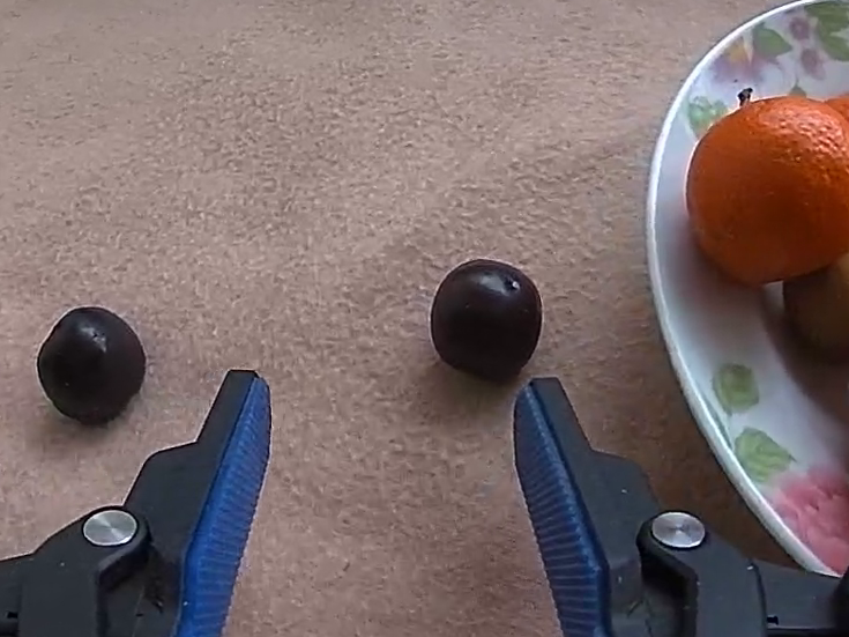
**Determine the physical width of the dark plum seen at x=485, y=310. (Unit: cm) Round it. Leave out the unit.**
2

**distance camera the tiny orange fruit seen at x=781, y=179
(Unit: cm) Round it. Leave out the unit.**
11

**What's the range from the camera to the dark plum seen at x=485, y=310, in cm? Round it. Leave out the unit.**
14

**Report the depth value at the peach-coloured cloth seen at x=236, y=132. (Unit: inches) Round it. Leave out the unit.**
9

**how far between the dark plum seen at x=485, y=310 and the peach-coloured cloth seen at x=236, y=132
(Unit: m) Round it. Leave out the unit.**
0.11

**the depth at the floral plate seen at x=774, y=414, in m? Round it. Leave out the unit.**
0.11

